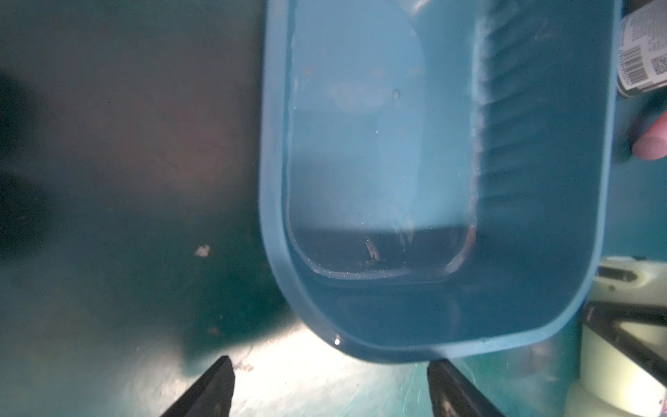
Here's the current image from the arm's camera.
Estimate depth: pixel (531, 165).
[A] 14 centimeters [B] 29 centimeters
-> [A]
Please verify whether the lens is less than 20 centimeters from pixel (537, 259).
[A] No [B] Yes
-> [B]
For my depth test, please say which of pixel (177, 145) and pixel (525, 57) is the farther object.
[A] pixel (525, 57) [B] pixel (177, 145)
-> [A]
